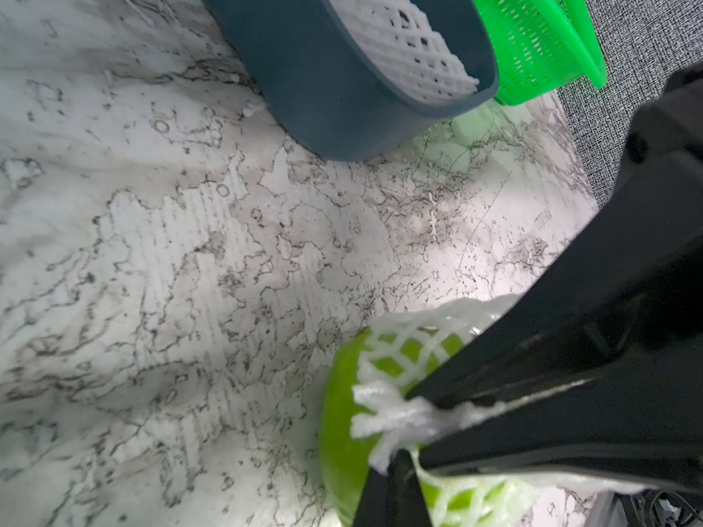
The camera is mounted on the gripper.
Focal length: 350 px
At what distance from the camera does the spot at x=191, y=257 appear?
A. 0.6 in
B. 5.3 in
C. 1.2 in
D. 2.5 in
B
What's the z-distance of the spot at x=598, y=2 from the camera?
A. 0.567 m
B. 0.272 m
A
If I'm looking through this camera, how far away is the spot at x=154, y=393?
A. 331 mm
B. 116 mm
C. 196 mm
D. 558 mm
B
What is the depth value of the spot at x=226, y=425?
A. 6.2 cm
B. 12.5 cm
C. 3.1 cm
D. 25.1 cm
B
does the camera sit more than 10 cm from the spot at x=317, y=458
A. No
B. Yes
B
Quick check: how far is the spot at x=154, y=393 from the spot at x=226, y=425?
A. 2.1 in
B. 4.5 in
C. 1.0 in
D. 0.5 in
C
